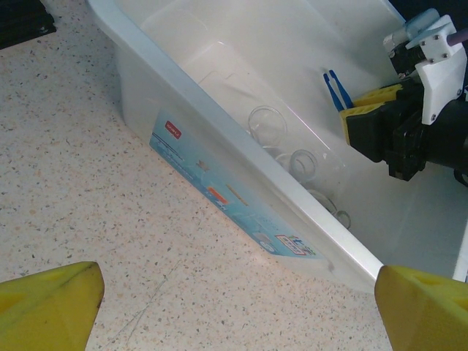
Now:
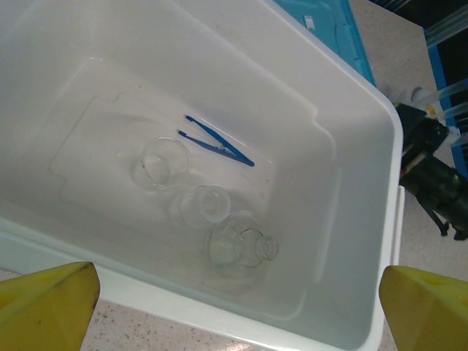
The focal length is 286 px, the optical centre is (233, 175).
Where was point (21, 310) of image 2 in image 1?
on the gripper
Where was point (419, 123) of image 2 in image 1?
moved
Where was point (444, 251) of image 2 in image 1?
out of view
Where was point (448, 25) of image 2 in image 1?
out of view
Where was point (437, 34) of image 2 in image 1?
out of view
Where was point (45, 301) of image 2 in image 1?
on the gripper
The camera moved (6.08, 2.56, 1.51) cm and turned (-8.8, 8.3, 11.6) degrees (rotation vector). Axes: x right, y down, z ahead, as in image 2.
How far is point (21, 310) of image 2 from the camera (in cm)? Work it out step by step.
Same point in image 1: it moves with the camera, so can't triangulate
Estimated depth ≈ 6.3 cm
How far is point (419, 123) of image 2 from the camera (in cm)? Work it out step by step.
Same point in image 1: it moved, so can't triangulate
Estimated depth ≈ 36.4 cm
